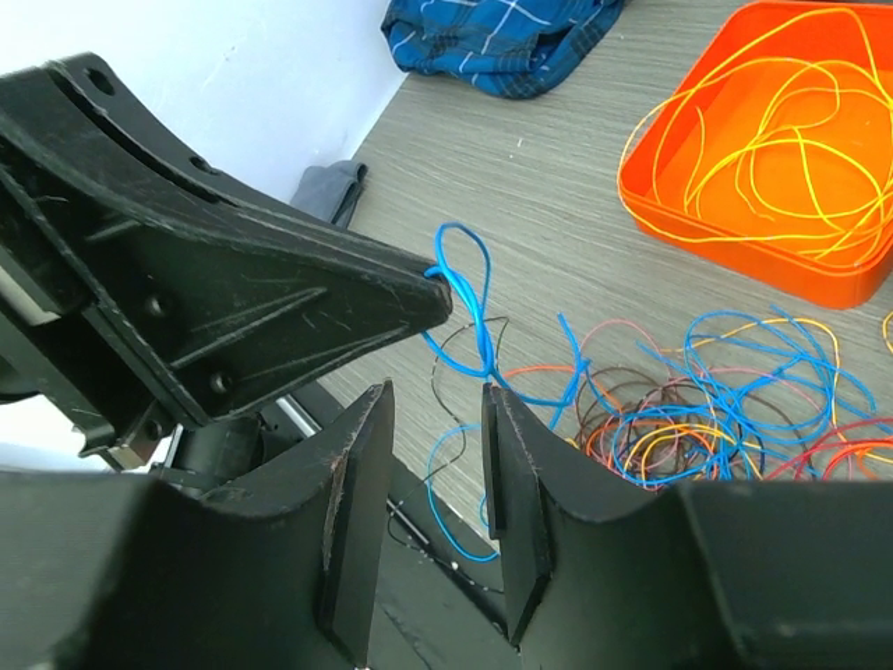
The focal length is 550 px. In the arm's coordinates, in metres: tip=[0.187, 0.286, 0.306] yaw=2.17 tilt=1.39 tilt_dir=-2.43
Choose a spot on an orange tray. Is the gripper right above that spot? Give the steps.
Orange tray: pixel (839, 279)
Where the gripper would land: (673, 530)
Error right in the image ≈ 0.130 m
Error up in the image ≈ 0.127 m
Image right, in the arm's axes = (cos(yaw), sin(yaw)) = (cos(2.17), sin(2.17)) = (-0.564, 0.826)
Image up, in the arm's axes = (-sin(yaw), cos(yaw)) = (-0.826, -0.564)
Move = error right × image right + error up × image up = 0.130 × (-0.564, 0.826) + 0.127 × (-0.826, -0.564) = (-0.178, 0.036) m
New position = tip + move = (0.187, 0.286) + (-0.178, 0.036) = (0.009, 0.322) m
Length of the move = √((-0.178)² + 0.036²) = 0.182 m
Lined up (within 0.02 m)? 0.182 ≥ 0.02, so no
